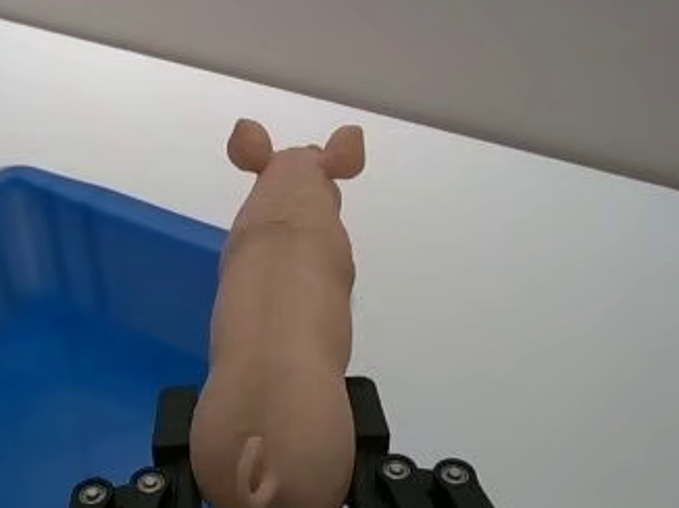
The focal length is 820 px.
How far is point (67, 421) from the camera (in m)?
0.345
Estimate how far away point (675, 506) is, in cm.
31.3
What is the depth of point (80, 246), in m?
0.375
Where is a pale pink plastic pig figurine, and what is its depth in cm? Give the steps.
Position in the image: (280, 286)
Opposite edges: (211, 339), (350, 347)
Size in pixels = √((350 - 211)² + (347 - 339)²) = 139 px
Real size ≈ 2.7 cm
Distance = focal length × real size / size in pixels = 820 × 2.7 / 139 = 15.9 cm
